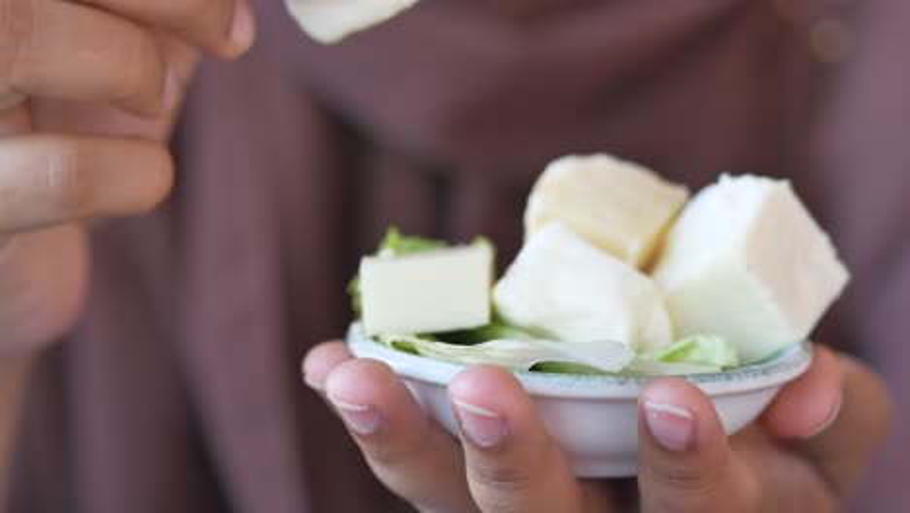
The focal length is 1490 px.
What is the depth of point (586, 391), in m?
0.295
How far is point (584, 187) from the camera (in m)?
0.360
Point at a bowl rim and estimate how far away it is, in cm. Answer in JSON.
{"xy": [592, 385], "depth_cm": 29.5}
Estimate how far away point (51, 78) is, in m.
0.324
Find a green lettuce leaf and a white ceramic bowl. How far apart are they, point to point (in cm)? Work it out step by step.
Green lettuce leaf: at (516, 352), depth ≈ 30.2 cm
White ceramic bowl: at (594, 399), depth ≈ 29.6 cm
Offset across the image ≈ 1.8 cm
Depth offset = 30.2 - 29.6 = 0.6 cm
Total distance = √(offset across the image² + depth offset²) = √(1.8² + 0.6²) = 1.9 cm
